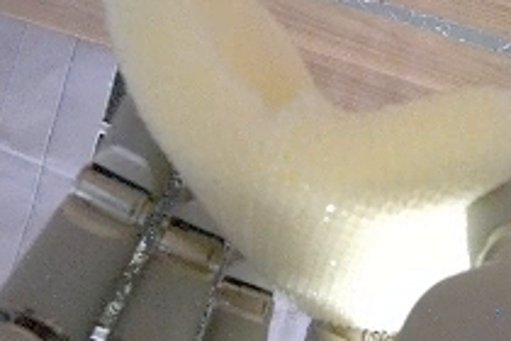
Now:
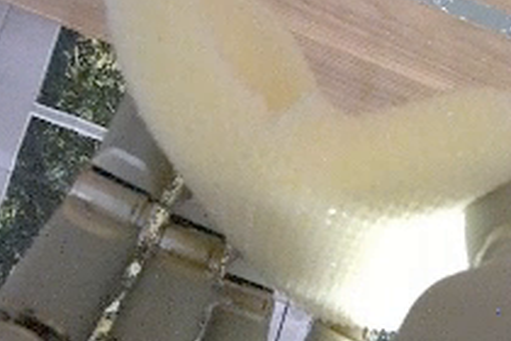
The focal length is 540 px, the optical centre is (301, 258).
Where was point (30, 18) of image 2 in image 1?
[94, 48]
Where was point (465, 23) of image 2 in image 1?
[465, 43]
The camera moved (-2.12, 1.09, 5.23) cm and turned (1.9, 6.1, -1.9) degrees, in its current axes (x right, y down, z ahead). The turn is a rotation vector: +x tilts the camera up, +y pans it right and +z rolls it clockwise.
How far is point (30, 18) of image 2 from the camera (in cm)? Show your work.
Match in image 1: (94, 48)
Lens distortion: small, but non-square pixels can throw off triangulation
Depth ≈ 51.2 cm
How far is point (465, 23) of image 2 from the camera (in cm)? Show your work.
Match in image 1: (465, 43)
Lens distortion: small, but non-square pixels can throw off triangulation
Depth ≈ 30.2 cm
